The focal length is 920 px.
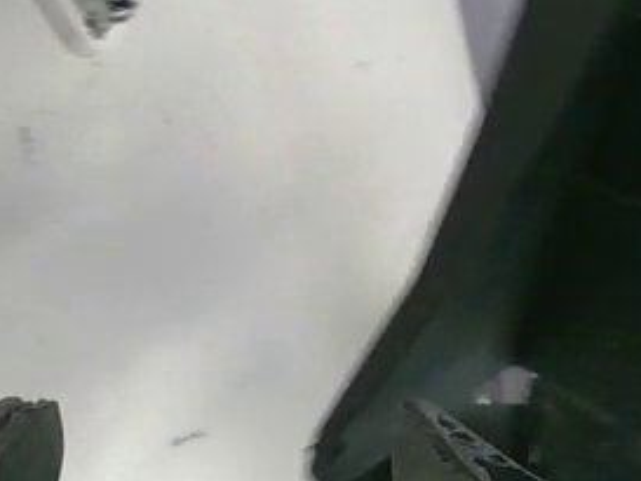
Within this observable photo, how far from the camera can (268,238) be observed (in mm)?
418

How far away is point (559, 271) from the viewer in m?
0.216

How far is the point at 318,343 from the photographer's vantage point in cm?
44.8

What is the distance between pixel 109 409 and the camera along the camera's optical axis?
0.307m

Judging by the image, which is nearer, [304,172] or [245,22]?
[245,22]

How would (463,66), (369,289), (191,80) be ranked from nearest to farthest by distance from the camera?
(191,80)
(369,289)
(463,66)

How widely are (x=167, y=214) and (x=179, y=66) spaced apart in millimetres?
63

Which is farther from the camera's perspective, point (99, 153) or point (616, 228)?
point (99, 153)

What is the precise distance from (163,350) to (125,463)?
4.6 cm

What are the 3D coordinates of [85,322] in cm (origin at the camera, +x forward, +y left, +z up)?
(30.2, 7.9, -2.8)

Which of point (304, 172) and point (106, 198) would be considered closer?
point (106, 198)

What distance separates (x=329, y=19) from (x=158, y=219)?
0.201 meters

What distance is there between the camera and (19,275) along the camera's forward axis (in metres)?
0.278

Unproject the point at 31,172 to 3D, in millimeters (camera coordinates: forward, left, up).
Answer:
(288, 92, 22)

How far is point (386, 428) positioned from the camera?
0.183 metres

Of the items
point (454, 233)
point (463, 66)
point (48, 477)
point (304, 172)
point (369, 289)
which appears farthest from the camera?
point (463, 66)

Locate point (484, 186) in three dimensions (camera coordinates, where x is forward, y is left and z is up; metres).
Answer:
(0.190, -0.032, 0.011)

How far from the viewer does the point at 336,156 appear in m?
0.491

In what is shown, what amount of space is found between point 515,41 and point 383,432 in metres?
0.085

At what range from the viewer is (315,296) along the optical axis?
1.481 feet

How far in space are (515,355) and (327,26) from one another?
310 mm

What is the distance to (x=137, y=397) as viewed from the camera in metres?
0.321

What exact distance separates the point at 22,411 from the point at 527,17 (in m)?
0.130
